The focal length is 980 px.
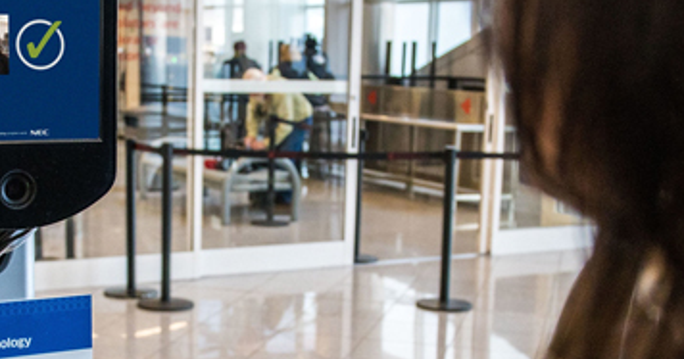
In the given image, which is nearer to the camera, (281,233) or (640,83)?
(640,83)

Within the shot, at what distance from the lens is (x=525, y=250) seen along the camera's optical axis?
7.95 m

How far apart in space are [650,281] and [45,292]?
18.8 feet

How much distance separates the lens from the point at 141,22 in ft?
20.3

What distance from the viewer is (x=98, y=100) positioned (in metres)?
0.91

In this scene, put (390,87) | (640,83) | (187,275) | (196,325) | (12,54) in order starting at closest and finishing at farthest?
(640,83) < (12,54) < (196,325) < (187,275) < (390,87)

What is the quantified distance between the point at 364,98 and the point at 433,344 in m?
4.50

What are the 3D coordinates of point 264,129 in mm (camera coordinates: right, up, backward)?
(-545, 347, -6774)

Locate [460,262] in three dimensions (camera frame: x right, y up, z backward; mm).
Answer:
(861, -615, -7448)

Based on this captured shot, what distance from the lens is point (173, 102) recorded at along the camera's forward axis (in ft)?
21.2

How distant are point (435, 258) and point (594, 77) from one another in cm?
709

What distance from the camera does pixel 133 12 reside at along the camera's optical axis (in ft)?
20.2

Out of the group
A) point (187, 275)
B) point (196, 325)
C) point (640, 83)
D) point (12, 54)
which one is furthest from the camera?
point (187, 275)

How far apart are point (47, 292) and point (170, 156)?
1.26 metres

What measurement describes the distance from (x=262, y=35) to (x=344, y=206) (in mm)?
1384

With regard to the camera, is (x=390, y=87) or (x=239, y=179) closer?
(x=239, y=179)

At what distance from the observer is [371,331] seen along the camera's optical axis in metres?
5.36

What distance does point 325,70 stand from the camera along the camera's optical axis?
22.9ft

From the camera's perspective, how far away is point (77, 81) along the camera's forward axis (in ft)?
2.95

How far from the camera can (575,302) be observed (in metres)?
0.59

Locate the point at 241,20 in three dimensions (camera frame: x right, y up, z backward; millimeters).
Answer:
(-684, 1077, -6565)

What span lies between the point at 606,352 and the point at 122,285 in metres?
5.81

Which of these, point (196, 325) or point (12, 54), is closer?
point (12, 54)
